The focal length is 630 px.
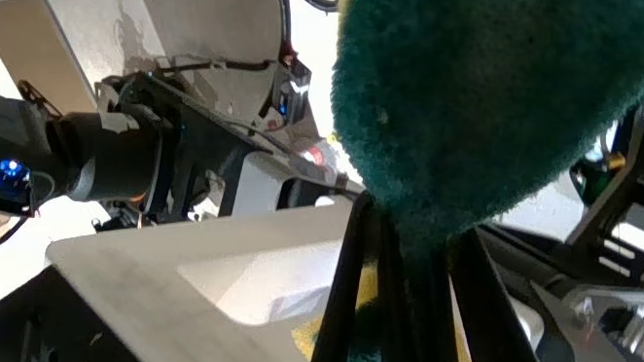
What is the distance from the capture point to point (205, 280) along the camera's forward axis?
334 mm

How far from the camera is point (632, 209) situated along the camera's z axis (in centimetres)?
90.2

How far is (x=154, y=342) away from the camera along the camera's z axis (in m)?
0.254

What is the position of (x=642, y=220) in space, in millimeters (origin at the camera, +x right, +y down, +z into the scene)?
(463, 57, 884)

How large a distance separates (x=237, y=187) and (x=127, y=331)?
0.307 metres

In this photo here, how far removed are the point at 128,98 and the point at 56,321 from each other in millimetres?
430

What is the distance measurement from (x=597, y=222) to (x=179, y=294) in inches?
29.78

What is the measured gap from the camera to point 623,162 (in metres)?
0.975

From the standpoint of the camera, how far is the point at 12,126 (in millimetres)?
525

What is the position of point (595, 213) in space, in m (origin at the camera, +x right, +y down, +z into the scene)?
(0.392, 0.047, 0.883)

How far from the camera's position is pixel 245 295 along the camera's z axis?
367mm

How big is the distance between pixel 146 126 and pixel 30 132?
11.0cm

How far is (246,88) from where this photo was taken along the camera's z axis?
7.105 ft

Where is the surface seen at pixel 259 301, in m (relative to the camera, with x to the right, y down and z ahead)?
(-0.039, 0.074, 0.380)

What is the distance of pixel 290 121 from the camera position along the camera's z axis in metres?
2.010

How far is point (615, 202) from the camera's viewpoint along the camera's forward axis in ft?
2.965
